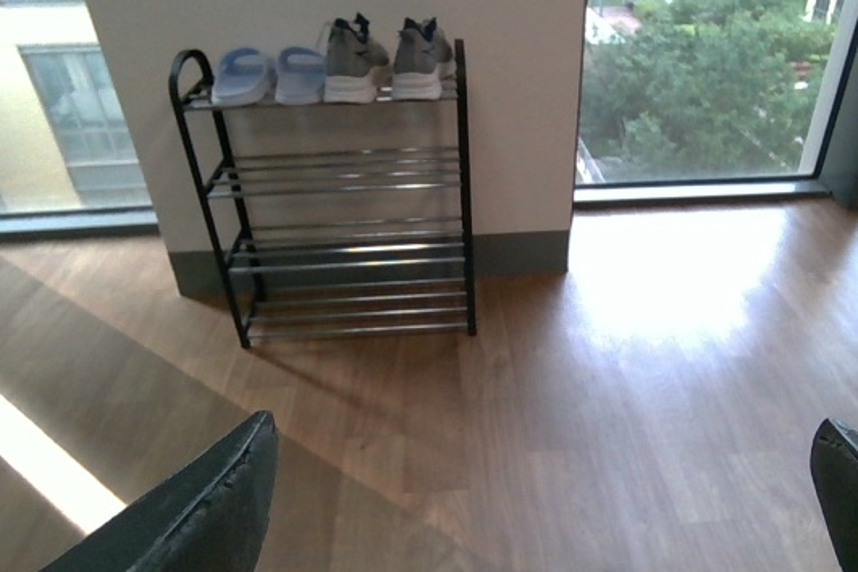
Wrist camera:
Check the length of the grey sneaker located at (357, 60).
A: 31.9 centimeters
B: 16.5 centimeters
B: 16.5 centimeters
Looking at the grey sneaker located at (357, 60), how wide is it?
A: 6.9 centimeters
B: 18.7 centimeters
C: 11.3 centimeters
D: 4.2 centimeters
C: 11.3 centimeters
